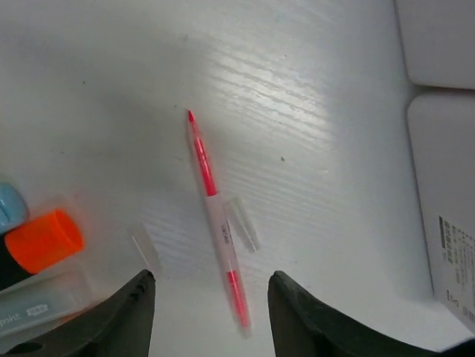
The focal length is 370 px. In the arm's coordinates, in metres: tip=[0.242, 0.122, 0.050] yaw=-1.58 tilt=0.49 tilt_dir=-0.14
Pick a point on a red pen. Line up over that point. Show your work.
Red pen: pixel (218, 221)
Going straight down, the gripper lands at: (203, 223)
Error right in the image ~ 0.008 m
Error up in the image ~ 0.002 m
Image right, in the arm's axes = (cos(yaw), sin(yaw)) = (cos(-1.58), sin(-1.58)) = (-0.009, -1.000)
Image up, in the arm's axes = (-sin(yaw), cos(yaw)) = (1.000, -0.009)
Move = error right * image right + error up * image up = 0.008 * (-0.009, -1.000) + 0.002 * (1.000, -0.009) = (0.002, -0.008) m
Target = tip + move = (0.242, 0.122) + (0.002, -0.008) = (0.244, 0.114) m
Distance to move = sqrt(0.002**2 + (-0.008)**2) = 0.008 m
Lined up to begin with (within 0.02 m)? 0.008 < 0.02, so yes
